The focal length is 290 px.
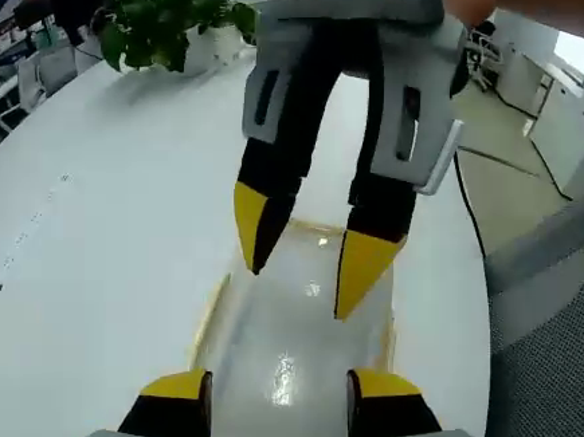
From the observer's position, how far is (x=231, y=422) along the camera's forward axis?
171 millimetres

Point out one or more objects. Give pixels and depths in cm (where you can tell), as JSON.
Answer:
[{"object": "grey chair", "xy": [568, 319]}, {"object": "clear plastic container", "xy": [289, 365]}, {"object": "white table", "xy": [71, 264], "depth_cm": 25.6}, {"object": "potted plant", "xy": [159, 16], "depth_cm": 38.7}]

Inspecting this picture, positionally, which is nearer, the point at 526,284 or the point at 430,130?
the point at 430,130

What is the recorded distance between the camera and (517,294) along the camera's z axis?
0.745 feet

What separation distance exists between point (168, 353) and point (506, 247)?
1.173ft

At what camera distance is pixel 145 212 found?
305 mm

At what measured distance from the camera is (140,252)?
27.0 centimetres

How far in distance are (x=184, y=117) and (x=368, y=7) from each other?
1.424 feet

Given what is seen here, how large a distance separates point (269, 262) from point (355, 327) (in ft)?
0.327

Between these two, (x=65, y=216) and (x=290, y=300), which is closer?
(x=290, y=300)

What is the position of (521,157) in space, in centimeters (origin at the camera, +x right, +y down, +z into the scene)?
(200.7, -58.0, 185.6)

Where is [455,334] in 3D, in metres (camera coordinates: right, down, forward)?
(0.152, 0.104, 0.216)

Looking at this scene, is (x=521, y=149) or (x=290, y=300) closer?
(x=290, y=300)

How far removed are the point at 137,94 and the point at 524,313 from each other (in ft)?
2.536

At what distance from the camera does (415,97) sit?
0.085 m

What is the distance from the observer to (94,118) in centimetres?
48.3

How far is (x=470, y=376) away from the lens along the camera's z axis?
188mm

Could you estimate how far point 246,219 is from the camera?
0.139 metres
